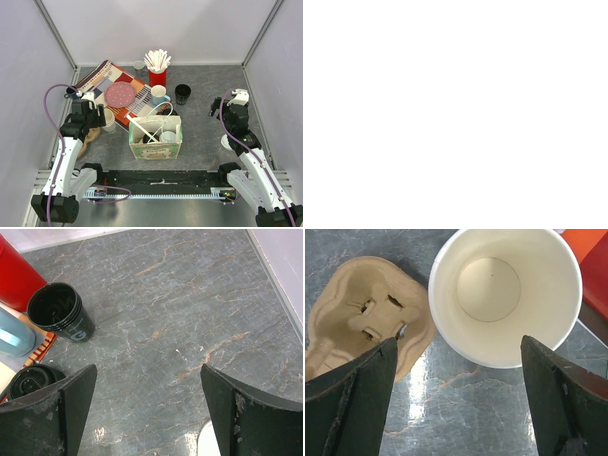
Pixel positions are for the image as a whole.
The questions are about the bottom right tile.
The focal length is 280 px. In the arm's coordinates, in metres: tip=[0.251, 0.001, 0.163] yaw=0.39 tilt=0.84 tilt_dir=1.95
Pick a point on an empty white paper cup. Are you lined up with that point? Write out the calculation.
Empty white paper cup: at (504, 289)
Spot straight below the gripper: (459, 340)
Error right in the picture ≈ 0.045 m
Error up in the picture ≈ 0.032 m
Picture right, in the arm's axes = (cos(yaw), sin(yaw)) = (cos(0.39), sin(0.39)) = (0.925, 0.380)
Picture up, in the arm's axes = (-sin(yaw), cos(yaw)) = (-0.380, 0.925)
Move = error right × picture right + error up × picture up = 0.045 × (0.925, 0.380) + 0.032 × (-0.380, 0.925) = (0.029, 0.047) m
New position = tip + move = (0.251, 0.001) + (0.029, 0.047) = (0.280, 0.048) m
Length of the move = √(0.029² + 0.047²) = 0.055 m
Lined up (within 0.02 m)? 0.055 ≥ 0.02, so no
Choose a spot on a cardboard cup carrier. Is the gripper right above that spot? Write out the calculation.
Cardboard cup carrier: at (352, 319)
Spot straight below the gripper: (459, 340)
Error right in the picture ≈ -0.108 m
Error up in the picture ≈ 0.005 m
Picture right, in the arm's axes = (cos(yaw), sin(yaw)) = (cos(0.39), sin(0.39)) = (0.925, 0.380)
Picture up, in the arm's axes = (-sin(yaw), cos(yaw)) = (-0.380, 0.925)
Move = error right × picture right + error up × picture up = -0.108 × (0.925, 0.380) + 0.005 × (-0.380, 0.925) = (-0.102, -0.036) m
New position = tip + move = (0.251, 0.001) + (-0.102, -0.036) = (0.149, -0.035) m
Length of the move = √((-0.102)² + (-0.036)²) = 0.108 m
Lined up (within 0.02 m)? 0.108 ≥ 0.02, so no
